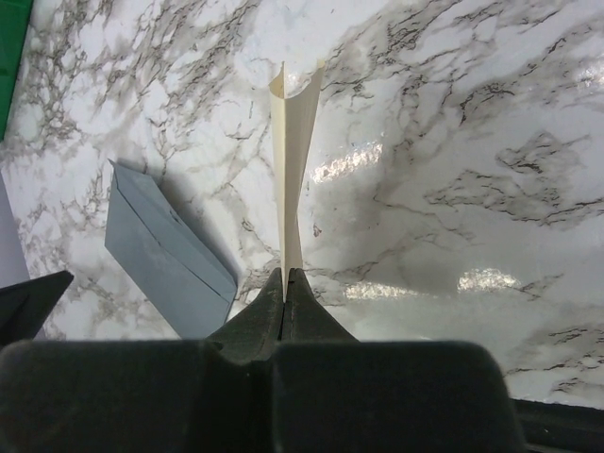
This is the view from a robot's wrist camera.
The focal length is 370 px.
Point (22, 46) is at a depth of fifty-one centimetres.
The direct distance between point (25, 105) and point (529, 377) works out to seventy centimetres.
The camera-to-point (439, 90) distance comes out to nineteen centimetres.
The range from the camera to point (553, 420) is nineteen centimetres.
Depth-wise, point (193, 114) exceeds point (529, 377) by thirteen centimetres.
